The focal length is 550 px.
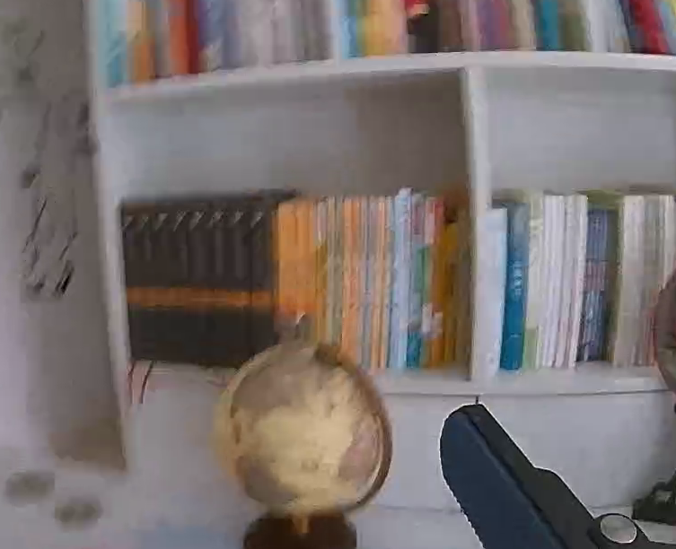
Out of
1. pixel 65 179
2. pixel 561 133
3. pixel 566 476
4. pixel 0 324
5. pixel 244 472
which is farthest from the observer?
pixel 65 179

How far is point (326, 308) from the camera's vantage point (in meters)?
0.732

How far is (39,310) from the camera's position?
6.790ft

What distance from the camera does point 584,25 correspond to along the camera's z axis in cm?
58.4

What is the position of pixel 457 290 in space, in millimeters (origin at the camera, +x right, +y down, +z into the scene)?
(157, 21, 713)

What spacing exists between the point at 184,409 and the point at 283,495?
0.871 ft

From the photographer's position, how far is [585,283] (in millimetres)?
691

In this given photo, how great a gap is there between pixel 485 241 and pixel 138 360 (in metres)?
0.497

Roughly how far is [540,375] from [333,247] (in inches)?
12.72

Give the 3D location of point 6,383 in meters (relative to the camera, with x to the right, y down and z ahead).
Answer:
(-1.271, 0.450, 1.859)

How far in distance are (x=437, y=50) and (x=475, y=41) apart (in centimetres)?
5.2

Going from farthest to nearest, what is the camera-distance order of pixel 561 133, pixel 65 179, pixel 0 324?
pixel 65 179
pixel 0 324
pixel 561 133

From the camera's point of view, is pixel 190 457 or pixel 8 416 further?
pixel 8 416

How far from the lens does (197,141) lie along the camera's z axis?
880 millimetres

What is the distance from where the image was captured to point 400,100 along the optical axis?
0.823m

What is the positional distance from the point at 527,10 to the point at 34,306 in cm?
211.5

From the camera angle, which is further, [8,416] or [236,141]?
[8,416]

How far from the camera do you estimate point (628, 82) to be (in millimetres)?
667

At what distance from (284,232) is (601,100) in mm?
540

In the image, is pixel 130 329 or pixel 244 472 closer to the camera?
pixel 244 472

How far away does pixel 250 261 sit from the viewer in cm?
70.5

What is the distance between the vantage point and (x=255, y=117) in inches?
33.93

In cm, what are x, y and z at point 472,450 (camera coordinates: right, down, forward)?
(2.7, 3.3, 10.0)
